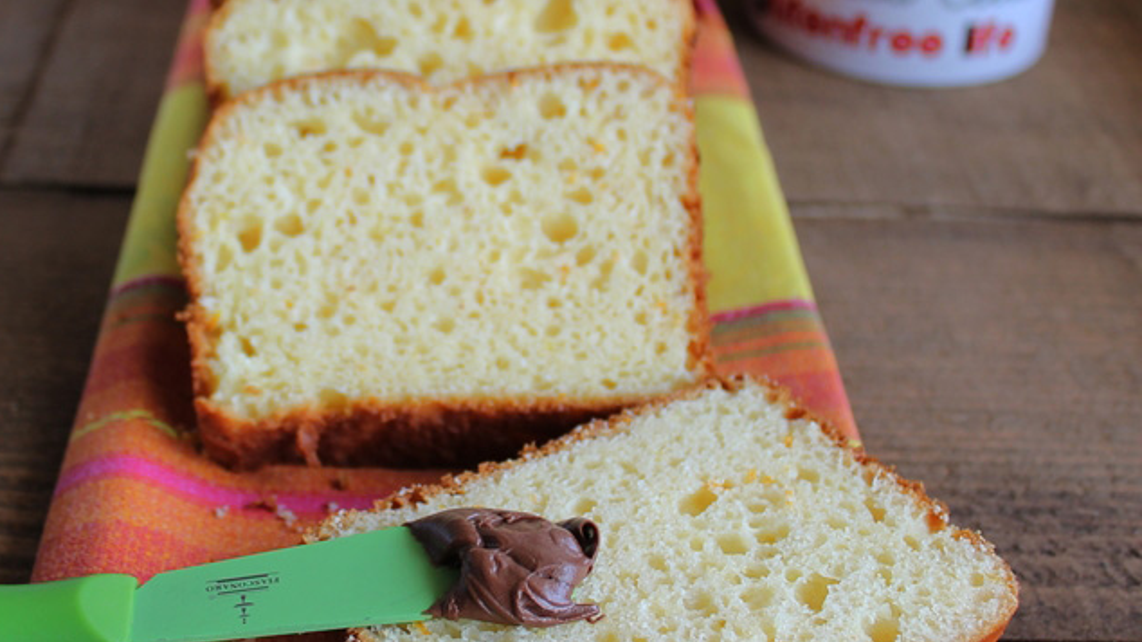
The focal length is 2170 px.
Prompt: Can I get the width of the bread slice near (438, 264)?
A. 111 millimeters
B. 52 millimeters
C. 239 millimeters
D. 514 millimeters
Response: A

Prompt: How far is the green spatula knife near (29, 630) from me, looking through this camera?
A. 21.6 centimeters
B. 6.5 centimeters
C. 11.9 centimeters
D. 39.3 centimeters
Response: D

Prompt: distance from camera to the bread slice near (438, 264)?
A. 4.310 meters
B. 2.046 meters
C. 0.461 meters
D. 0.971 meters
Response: C

